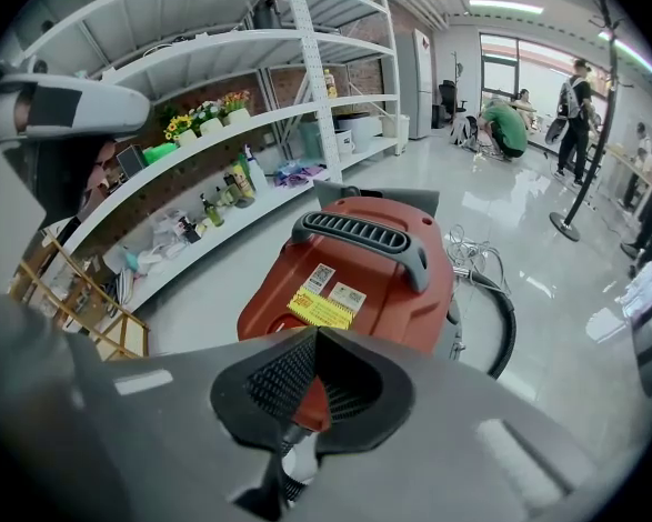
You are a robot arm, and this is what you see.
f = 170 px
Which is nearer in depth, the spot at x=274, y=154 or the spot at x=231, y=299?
spot at x=231, y=299
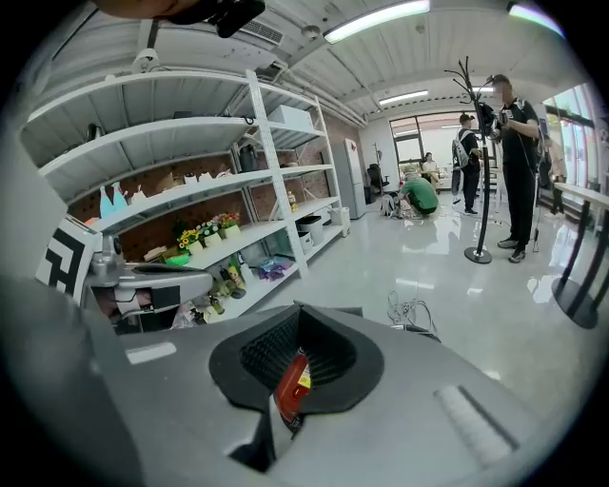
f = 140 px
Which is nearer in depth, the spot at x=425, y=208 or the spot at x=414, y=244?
spot at x=414, y=244
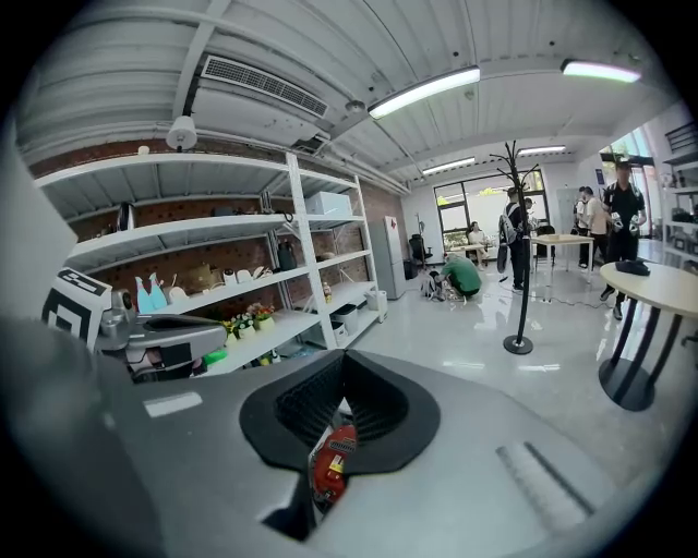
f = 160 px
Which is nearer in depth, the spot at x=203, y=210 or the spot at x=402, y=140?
spot at x=203, y=210
